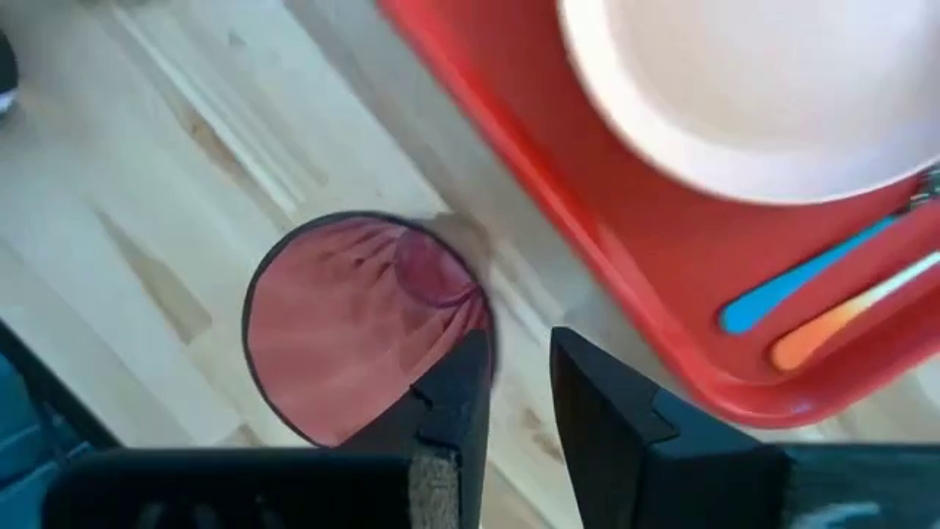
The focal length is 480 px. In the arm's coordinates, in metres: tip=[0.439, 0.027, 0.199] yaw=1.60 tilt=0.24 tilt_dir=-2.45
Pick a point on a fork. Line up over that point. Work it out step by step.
Fork: at (861, 307)
Spot straight below the gripper: (543, 241)
Error right in the picture: about 0.197 m
Error up in the picture: about -0.039 m
Picture right, in the arm's axes = (cos(yaw), sin(yaw)) = (cos(1.60), sin(1.60)) = (-0.029, 1.000)
Picture up, in the arm's axes = (-sin(yaw), cos(yaw)) = (-1.000, -0.029)
Move = error right * picture right + error up * picture up = 0.197 * (-0.029, 1.000) + (-0.039) * (-1.000, -0.029) = (0.033, 0.198) m
Goal = tip + move = (0.439, 0.027) + (0.033, 0.198) = (0.472, 0.225) m
Distance to move = sqrt(0.033^2 + 0.198^2) = 0.201 m
Already lined up (within 0.02 m)? 0.201 >= 0.02, so no
